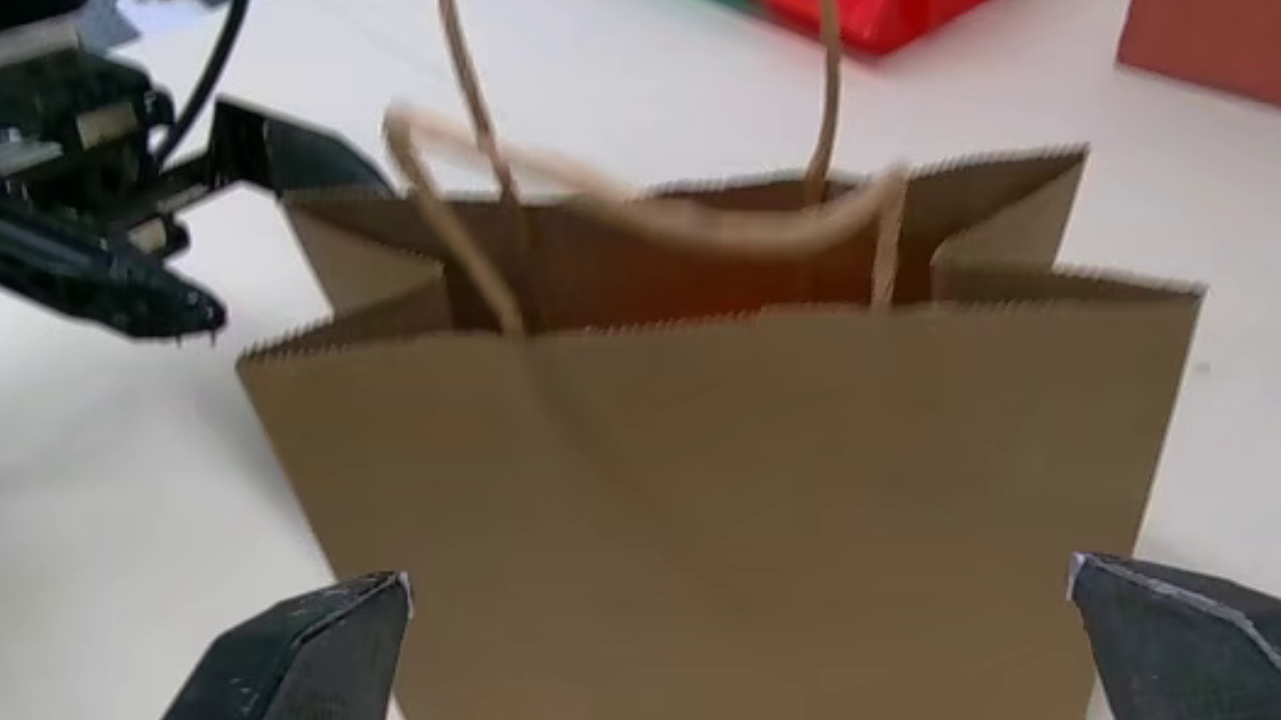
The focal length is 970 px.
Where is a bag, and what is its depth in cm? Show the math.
Location: (779, 384)
Edges: (315, 329), (1191, 329)
Size in pixels = 1191 - 315 = 876 px
True size ≈ 18.1 cm
Depth = focal length × true size / size in pixels = 970 × 18.1 / 876 = 20.0 cm
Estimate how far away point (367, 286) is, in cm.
23.9
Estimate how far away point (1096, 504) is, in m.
0.21
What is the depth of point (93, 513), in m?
0.38
